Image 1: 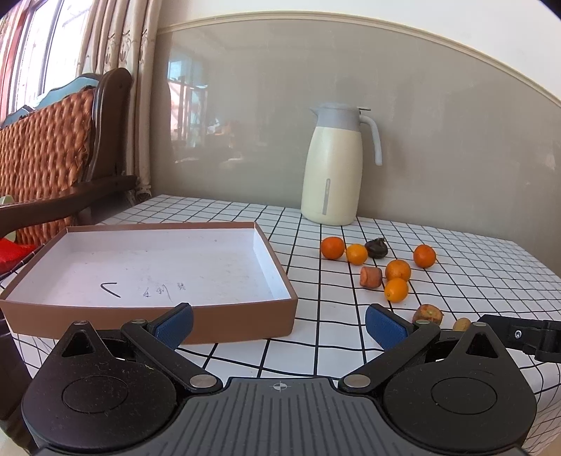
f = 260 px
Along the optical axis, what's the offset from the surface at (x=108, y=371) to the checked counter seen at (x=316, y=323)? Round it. Roughly 9 in farther from the camera.
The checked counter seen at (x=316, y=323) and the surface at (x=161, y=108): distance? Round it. ~30 in
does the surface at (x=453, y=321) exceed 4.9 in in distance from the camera yep
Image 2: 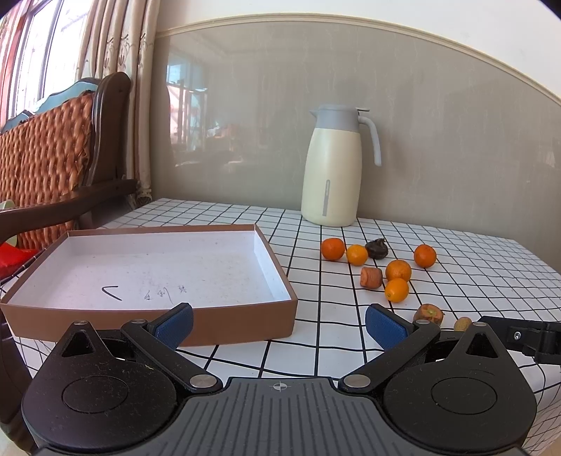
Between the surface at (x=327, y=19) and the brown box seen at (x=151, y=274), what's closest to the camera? The brown box seen at (x=151, y=274) is closest.
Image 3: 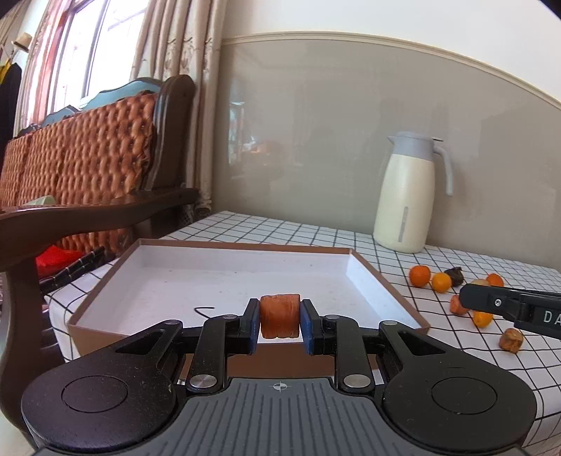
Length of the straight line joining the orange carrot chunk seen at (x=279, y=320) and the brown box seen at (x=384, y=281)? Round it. Approximately 9 in.
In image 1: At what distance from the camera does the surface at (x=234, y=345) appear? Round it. It's 9 in away.
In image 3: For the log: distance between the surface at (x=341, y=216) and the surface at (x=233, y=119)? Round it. 17 in
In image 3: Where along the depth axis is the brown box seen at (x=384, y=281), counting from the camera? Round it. Its depth is about 12 in.
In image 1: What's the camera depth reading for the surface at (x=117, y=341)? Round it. It's about 3 in away.
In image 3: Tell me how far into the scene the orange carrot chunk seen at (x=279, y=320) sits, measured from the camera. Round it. It's 5 in away.
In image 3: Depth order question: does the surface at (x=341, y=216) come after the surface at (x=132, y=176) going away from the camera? yep
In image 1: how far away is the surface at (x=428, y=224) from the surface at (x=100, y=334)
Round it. Around 31 in.
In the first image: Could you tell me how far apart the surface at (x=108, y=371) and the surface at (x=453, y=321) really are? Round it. It comes to 14 in.
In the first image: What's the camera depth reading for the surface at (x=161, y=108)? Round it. Close to 27 in.
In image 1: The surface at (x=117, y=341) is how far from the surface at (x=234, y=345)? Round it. Somewhere around 7 in.
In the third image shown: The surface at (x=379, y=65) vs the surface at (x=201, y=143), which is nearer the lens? Should be the surface at (x=379, y=65).
